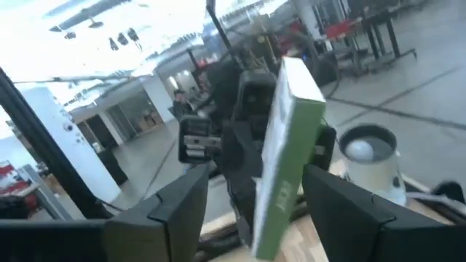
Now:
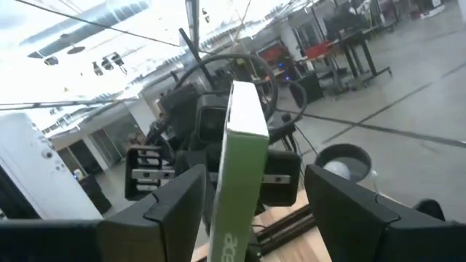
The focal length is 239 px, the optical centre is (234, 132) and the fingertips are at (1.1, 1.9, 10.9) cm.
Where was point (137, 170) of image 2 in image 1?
[188, 137]
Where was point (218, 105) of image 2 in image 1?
[261, 79]
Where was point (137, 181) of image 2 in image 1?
[187, 147]
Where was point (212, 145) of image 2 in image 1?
[255, 116]
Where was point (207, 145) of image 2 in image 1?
[249, 116]
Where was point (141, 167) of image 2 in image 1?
[191, 134]
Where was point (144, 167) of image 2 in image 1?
[193, 134]
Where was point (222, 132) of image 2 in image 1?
[269, 103]
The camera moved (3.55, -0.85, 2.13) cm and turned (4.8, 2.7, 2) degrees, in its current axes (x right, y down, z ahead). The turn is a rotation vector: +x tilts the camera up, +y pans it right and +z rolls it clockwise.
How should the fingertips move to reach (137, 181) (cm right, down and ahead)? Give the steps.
In image 1: (187, 147)
Lens distortion: small
Without the rotation = (187, 147) rotated by (-4.8, -2.7, -2) degrees = (176, 169)
Shift in x = 176 - 137 = 39 px
Pixels from centre = 176 - 234 = -58 px
Depth = (focal length * move right - pixels from centre * move ahead) / shift = (239 * 3.55 - (-58) * 2.13) / 39 = (848.45 - (-123.54)) / 39 = 971.99 / 39 = 24.9 cm
Right of the camera = (x - centre x) * depth / focal length = (137 - 234) * 24.9 / 239 = -10.1 cm
Down from the camera = (y - centre y) * depth / focal length = (181 - 132) * 24.9 / 239 = 5.1 cm
From the fingertips = (right, down, depth) - fingertips = (-10.1, 5.1, 24.9) - (1.1, 1.9, 10.9) = (-11.2, 3.2, 14.0) cm
Is that point where the fingertips would close? no
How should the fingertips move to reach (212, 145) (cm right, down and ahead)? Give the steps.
In image 1: (255, 116)
Lens distortion: small
Without the rotation = (255, 116) rotated by (-4.8, -2.7, -2) degrees = (243, 136)
Shift in x = 243 - 212 = 31 px
Pixels from centre = 243 - 234 = 9 px
Depth = (focal length * move right - pixels from centre * move ahead) / shift = (239 * 3.55 - 9 * 2.13) / 31 = (848.45 - 19.17) / 31 = 829.28 / 31 = 26.8 cm
Right of the camera = (x - centre x) * depth / focal length = (212 - 234) * 26.8 / 239 = -2.5 cm
Down from the camera = (y - centre y) * depth / focal length = (145 - 132) * 26.8 / 239 = 1.5 cm
From the fingertips = (right, down, depth) - fingertips = (-2.5, 1.5, 26.8) - (1.1, 1.9, 10.9) = (-3.6, -0.4, 15.9) cm
Is that point where the fingertips would close? no
